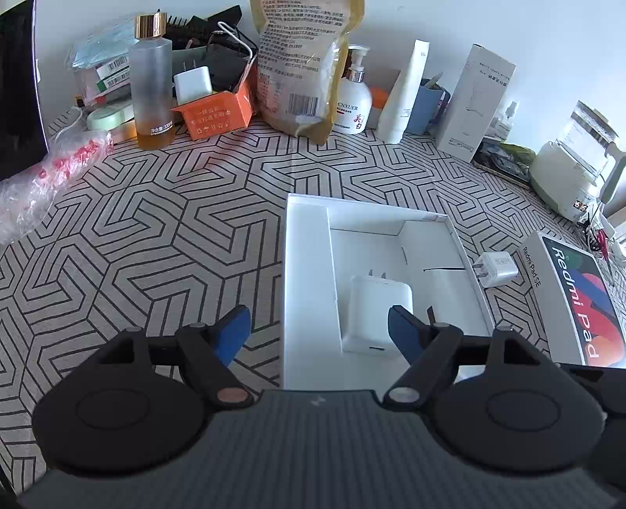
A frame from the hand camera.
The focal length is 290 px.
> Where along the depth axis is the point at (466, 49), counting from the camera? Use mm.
about 411 mm
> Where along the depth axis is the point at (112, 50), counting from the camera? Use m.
about 0.240 m
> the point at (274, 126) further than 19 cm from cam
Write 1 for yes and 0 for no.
1
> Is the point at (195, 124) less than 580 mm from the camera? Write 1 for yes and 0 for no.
1
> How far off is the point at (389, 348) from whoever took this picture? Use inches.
about 7.6 in
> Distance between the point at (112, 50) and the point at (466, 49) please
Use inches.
about 23.0 in
